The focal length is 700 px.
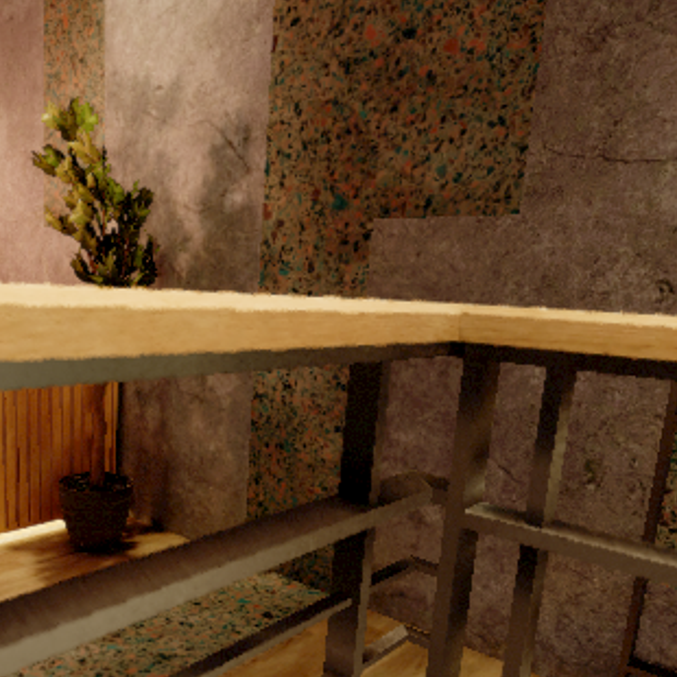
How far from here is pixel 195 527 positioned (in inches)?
120

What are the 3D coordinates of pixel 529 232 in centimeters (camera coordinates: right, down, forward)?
(54, -29, 223)

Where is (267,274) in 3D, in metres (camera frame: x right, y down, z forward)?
(-0.29, -0.24, 2.79)

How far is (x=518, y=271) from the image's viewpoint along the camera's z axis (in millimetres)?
2242

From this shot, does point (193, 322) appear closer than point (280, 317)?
Yes

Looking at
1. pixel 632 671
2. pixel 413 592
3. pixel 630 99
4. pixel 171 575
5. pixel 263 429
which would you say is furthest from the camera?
pixel 263 429

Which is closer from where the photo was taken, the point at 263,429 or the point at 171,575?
the point at 171,575

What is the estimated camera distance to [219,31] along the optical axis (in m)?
2.91

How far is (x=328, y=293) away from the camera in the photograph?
2.62 metres

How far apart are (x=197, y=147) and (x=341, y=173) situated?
74cm

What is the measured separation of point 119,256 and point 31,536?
1.32 metres

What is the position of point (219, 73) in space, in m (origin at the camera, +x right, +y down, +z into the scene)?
(-0.49, -1.03, 2.91)

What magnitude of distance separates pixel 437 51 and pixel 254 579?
197 centimetres

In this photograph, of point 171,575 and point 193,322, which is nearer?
point 193,322

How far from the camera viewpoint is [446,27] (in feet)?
7.80

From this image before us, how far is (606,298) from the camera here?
6.91 feet

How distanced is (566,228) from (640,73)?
0.41m

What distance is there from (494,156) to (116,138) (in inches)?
71.7

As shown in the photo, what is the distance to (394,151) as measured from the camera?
2478 mm

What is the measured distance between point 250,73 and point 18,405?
1632 millimetres

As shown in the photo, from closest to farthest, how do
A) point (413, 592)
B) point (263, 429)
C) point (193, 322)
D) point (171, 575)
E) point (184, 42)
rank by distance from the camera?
1. point (193, 322)
2. point (171, 575)
3. point (413, 592)
4. point (263, 429)
5. point (184, 42)

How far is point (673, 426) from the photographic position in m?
1.85

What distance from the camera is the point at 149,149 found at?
124 inches
